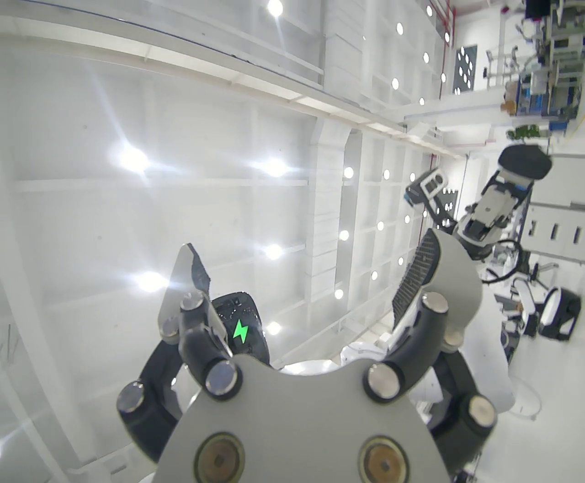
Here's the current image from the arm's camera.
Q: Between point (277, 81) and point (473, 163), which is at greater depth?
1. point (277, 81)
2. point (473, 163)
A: 2.
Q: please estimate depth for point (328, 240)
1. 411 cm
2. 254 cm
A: 1.
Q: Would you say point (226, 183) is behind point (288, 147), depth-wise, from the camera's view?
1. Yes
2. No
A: 2.
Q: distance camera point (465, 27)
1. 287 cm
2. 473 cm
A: 2.
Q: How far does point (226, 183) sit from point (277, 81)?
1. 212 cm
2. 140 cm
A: 2.
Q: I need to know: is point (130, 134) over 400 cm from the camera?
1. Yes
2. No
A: 2.
